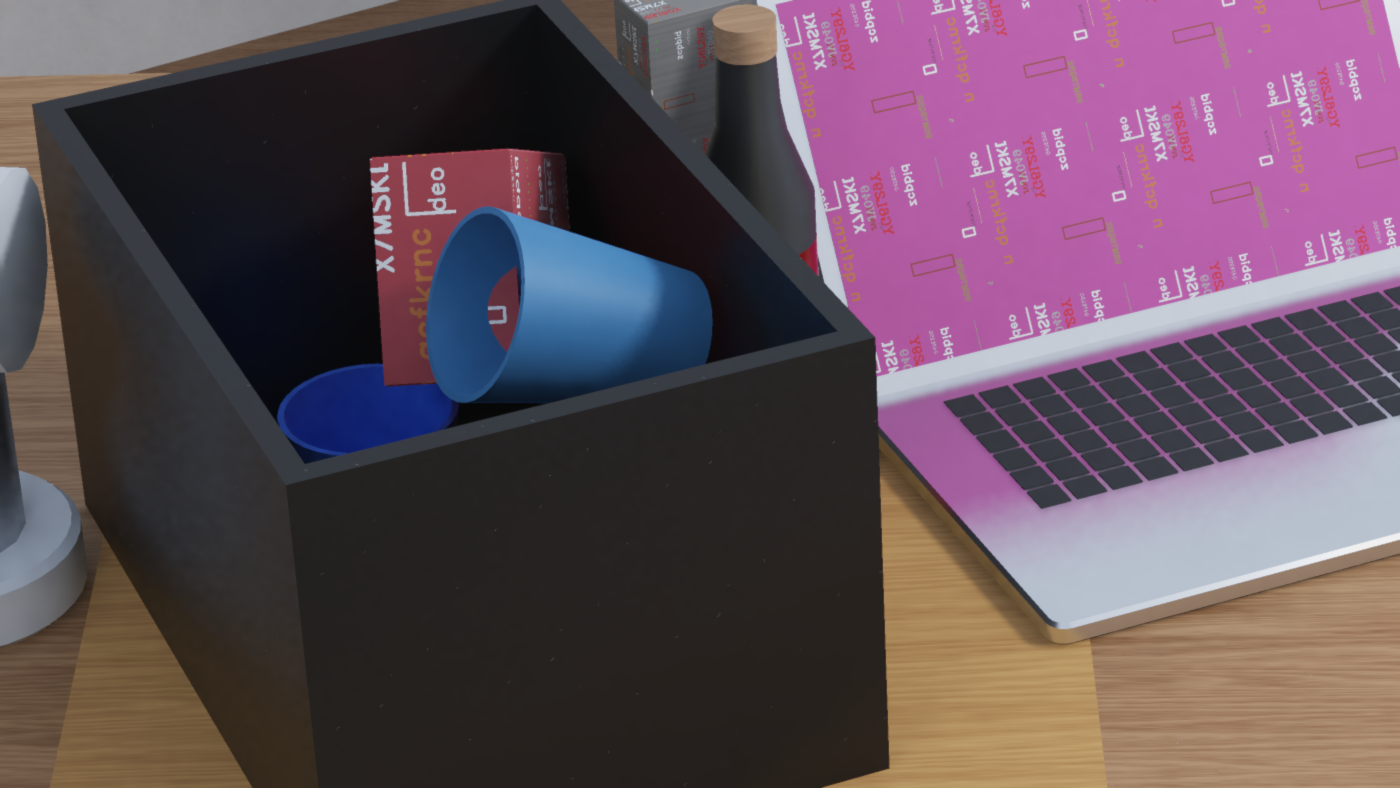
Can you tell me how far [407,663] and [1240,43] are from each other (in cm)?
66.9

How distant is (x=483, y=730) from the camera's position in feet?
6.529

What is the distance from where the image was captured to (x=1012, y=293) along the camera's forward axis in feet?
7.763

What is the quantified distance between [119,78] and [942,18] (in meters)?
0.578

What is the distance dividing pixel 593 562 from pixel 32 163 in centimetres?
76.3

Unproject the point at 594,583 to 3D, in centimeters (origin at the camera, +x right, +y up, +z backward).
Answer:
(-4.4, -7.9, -197.7)

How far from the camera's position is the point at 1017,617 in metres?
2.187

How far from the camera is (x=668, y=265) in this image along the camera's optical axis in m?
2.104

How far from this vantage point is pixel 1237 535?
7.271ft

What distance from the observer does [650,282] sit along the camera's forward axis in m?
2.079

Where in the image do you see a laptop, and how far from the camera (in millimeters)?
[1119, 281], 2384 millimeters

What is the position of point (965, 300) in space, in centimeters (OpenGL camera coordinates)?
(13.3, 4.7, -235.9)

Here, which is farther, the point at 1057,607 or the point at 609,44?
the point at 609,44

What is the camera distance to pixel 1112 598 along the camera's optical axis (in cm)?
217.5

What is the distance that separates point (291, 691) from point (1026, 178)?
56.9 centimetres

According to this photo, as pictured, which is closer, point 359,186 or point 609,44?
point 359,186

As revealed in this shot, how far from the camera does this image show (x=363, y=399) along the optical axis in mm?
2252

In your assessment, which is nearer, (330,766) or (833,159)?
(330,766)
